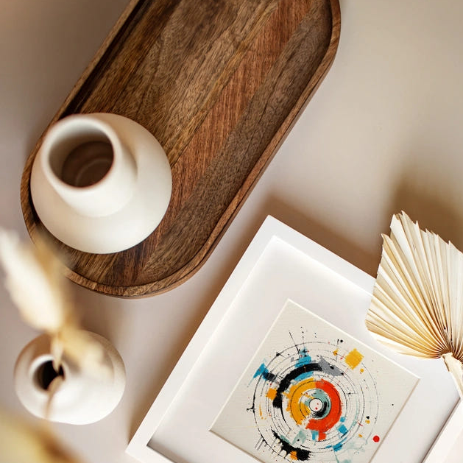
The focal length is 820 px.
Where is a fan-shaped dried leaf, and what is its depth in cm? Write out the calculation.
Pixel: (425, 294)
Edge pixels: (400, 215), (459, 360)
Span in the image = √((459 − 400)² + (360 − 215)²) = 157 px
Physical span ≈ 14.6 cm
Distance from the camera = focal length × physical span / span in the image = 820 × 14.6 / 157 = 76.3 cm
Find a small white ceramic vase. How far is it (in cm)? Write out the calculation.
Pixel: (99, 182)
Edge pixels: (46, 136), (155, 227)
Span in the image = √((155 − 46)² + (227 − 136)²) = 142 px
Physical span ≈ 11.6 cm
Distance from the camera = focal length × physical span / span in the image = 820 × 11.6 / 142 = 67.0 cm
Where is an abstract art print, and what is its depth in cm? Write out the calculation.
Pixel: (313, 403)
Edge pixels: (249, 365), (381, 442)
Span in the image = √((381 − 249)² + (442 − 365)²) = 153 px
Physical span ≈ 14.5 cm
Distance from the camera = focal length × physical span / span in the image = 820 × 14.5 / 153 = 77.7 cm
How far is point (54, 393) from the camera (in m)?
0.67
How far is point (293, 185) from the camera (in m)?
0.80
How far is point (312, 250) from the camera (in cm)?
76.8
